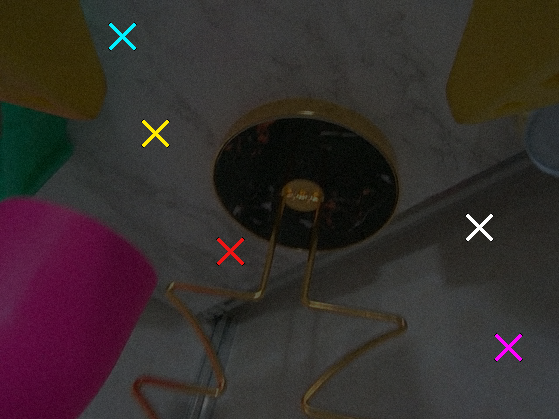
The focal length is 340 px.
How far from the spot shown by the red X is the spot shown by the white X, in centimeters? 26.1 cm
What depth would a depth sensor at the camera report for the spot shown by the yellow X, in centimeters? 29.0 cm
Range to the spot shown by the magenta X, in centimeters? 24.7 cm
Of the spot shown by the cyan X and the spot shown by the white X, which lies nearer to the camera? the spot shown by the cyan X
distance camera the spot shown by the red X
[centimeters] 40.0 cm
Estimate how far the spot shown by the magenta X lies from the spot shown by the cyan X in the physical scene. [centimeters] 35.2 cm
